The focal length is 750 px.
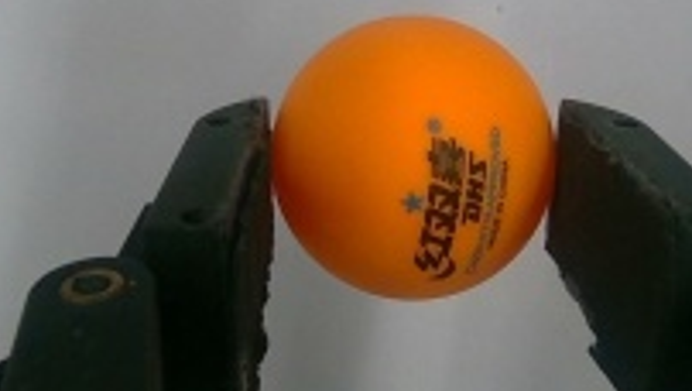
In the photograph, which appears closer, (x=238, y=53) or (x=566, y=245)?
(x=566, y=245)

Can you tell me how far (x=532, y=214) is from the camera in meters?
0.087

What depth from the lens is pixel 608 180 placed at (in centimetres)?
8.3

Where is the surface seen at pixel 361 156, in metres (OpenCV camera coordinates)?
(0.002, -0.004, 0.079)

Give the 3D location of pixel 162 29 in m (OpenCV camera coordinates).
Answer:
(-0.052, -0.047, 0.206)

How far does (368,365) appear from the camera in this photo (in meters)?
0.201

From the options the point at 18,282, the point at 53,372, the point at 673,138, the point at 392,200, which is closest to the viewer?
the point at 53,372

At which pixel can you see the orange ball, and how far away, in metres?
(412,156), 0.077 metres

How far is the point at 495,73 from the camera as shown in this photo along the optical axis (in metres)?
0.083

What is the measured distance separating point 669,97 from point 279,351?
122 mm

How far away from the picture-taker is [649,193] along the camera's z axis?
2.97 inches

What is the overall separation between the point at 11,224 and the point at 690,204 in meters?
0.189

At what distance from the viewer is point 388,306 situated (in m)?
0.200

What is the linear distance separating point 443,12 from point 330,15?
0.031 meters

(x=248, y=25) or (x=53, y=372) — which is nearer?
(x=53, y=372)

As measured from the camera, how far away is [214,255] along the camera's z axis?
7.1 cm

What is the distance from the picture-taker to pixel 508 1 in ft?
0.637

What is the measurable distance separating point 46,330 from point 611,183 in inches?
2.32
